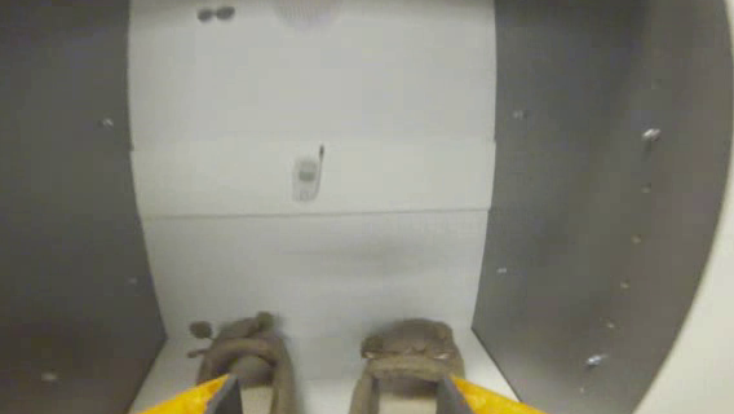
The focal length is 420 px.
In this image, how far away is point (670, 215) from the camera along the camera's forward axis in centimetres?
16.8

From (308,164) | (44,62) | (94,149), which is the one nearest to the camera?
(44,62)

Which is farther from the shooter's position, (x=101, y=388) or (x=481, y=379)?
(x=481, y=379)

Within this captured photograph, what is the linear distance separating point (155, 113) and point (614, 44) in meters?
0.366

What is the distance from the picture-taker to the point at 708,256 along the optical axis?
14.0cm

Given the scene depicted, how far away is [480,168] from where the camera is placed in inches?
15.63

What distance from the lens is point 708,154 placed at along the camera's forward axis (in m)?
0.140

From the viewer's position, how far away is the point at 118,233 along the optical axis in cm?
31.9

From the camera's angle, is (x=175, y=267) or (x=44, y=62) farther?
(x=175, y=267)

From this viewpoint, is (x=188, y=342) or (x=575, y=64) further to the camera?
(x=188, y=342)

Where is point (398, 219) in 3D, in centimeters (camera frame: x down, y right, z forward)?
(1.3, 3.0, 40.4)

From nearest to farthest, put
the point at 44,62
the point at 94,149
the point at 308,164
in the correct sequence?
the point at 44,62 → the point at 94,149 → the point at 308,164

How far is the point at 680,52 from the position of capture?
14.7 cm

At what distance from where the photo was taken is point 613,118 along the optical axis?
0.211 m

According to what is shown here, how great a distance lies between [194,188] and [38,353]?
22.7 cm

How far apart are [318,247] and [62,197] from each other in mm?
239

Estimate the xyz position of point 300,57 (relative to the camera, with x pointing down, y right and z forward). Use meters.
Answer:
(-0.152, -0.058, 0.351)

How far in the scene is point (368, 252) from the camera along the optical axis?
41.0cm

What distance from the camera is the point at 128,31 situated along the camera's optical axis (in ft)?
1.028

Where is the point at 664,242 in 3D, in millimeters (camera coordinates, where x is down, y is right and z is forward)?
(19, 147, 171)

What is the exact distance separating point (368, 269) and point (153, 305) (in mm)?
226

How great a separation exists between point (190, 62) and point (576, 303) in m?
0.380

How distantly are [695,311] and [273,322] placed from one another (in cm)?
37.9
